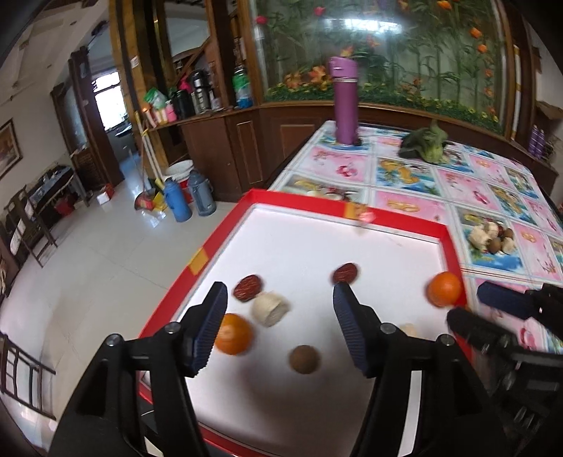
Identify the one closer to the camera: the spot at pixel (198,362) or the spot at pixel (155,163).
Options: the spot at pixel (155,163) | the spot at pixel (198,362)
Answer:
the spot at pixel (198,362)
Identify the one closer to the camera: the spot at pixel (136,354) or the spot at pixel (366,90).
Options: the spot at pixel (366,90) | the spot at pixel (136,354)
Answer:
the spot at pixel (136,354)
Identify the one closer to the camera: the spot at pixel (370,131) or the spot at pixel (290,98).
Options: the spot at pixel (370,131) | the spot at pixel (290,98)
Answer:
the spot at pixel (370,131)
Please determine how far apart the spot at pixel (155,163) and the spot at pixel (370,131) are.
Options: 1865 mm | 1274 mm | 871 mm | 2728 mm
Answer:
1865 mm
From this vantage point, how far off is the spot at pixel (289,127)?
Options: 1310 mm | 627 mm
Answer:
1310 mm
